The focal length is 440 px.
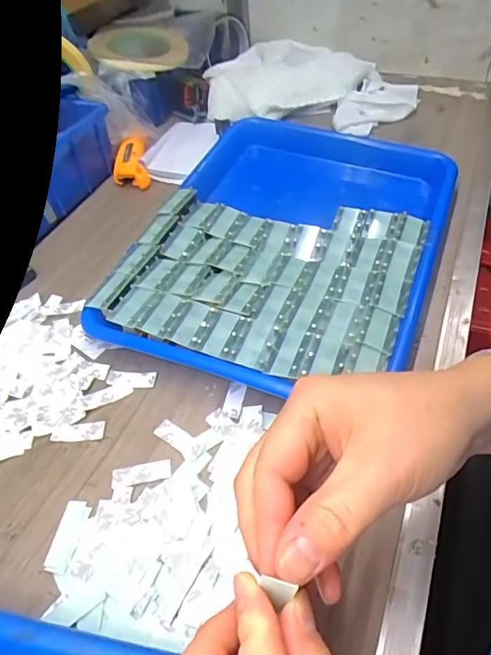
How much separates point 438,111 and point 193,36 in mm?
333

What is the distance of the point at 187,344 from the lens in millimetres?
321

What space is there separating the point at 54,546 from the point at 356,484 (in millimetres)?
201

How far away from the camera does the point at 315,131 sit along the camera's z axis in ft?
1.583

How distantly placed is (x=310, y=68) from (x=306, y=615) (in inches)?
24.93

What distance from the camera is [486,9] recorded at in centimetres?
55.2

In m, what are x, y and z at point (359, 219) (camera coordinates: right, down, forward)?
(0.100, -0.094, 0.389)

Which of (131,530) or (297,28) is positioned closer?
(131,530)

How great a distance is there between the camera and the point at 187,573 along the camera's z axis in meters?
0.249

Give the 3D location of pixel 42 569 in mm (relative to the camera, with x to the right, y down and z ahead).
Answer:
(-120, 142, 262)

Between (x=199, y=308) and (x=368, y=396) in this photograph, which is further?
(x=199, y=308)

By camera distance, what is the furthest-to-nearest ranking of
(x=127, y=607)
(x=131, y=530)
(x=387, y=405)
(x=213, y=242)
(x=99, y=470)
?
(x=213, y=242)
(x=99, y=470)
(x=131, y=530)
(x=127, y=607)
(x=387, y=405)

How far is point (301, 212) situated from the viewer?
47.6 centimetres

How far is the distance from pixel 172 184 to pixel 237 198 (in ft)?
0.262

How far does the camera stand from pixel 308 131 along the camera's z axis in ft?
1.598

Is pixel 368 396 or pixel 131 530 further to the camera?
pixel 131 530

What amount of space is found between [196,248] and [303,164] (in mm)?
197

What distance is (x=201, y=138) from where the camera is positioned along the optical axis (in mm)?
566

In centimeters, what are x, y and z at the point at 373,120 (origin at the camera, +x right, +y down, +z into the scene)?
(15.9, -25.8, 55.2)

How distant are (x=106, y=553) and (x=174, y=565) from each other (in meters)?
0.041

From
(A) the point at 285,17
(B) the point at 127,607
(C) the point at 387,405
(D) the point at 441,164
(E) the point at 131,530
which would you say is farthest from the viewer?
(A) the point at 285,17

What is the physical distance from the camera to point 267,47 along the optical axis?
64.0 cm

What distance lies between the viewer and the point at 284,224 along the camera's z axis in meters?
0.385
